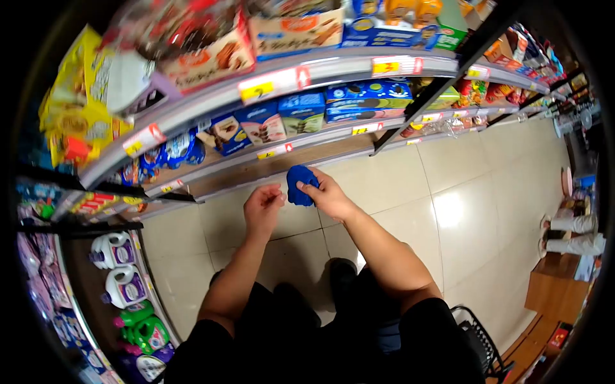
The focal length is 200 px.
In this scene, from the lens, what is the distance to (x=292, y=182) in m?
0.458

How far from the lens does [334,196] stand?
41.2cm

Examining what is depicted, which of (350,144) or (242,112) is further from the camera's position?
(350,144)

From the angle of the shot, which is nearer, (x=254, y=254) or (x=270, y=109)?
(x=270, y=109)

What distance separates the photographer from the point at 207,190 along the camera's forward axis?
81.8 cm

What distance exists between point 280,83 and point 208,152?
1.147ft

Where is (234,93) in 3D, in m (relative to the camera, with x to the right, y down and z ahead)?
(-0.104, -0.127, 0.225)

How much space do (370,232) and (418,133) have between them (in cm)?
65.9

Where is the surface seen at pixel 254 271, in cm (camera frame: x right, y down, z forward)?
(-13.9, 19.9, 43.2)

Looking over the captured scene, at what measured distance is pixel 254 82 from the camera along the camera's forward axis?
8.67 inches

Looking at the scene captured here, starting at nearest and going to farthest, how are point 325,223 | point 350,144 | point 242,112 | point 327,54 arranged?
point 327,54 < point 242,112 < point 350,144 < point 325,223

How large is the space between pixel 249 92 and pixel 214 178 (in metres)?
0.674

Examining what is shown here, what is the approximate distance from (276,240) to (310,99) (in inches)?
27.75

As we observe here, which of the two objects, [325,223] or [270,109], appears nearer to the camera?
[270,109]

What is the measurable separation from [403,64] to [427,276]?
40.2 centimetres

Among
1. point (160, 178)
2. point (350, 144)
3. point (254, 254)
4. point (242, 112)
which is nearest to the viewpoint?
point (242, 112)

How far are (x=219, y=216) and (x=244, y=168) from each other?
311 millimetres

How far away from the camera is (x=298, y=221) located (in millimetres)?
897

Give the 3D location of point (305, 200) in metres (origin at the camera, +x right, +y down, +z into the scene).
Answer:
(-0.017, 0.028, 0.459)

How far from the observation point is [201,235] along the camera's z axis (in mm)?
884

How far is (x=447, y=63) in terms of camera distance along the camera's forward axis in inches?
9.17

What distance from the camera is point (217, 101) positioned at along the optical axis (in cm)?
22.6

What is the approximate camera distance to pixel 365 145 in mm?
817
